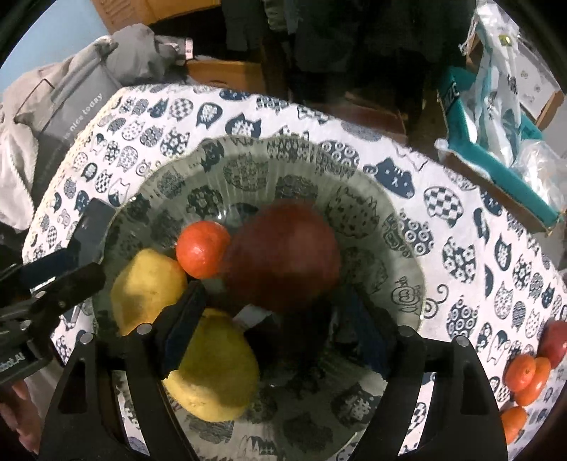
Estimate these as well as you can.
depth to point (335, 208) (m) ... 0.17
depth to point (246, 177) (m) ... 0.20
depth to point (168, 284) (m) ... 0.14
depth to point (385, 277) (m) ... 0.14
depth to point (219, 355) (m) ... 0.10
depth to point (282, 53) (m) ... 0.36
